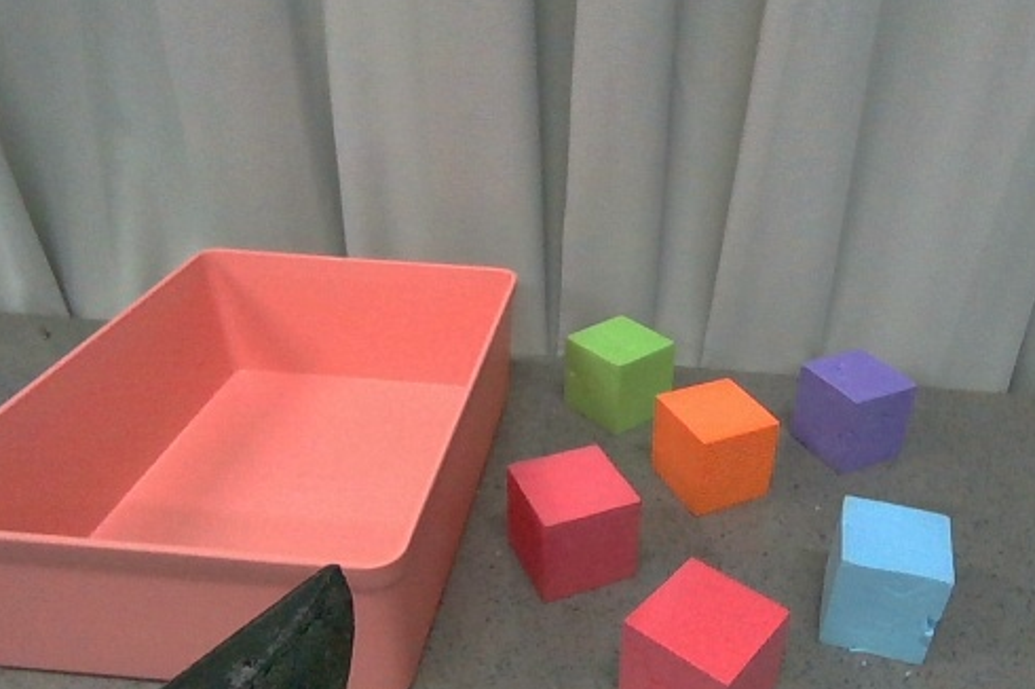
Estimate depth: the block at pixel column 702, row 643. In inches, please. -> Looks like 15.5 in.
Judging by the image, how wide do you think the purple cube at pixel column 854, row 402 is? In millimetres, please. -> 80 mm, roughly.
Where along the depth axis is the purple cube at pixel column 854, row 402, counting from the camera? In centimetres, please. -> Roughly 58.2 cm.
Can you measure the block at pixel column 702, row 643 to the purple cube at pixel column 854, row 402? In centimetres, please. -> I get 25.6 cm.
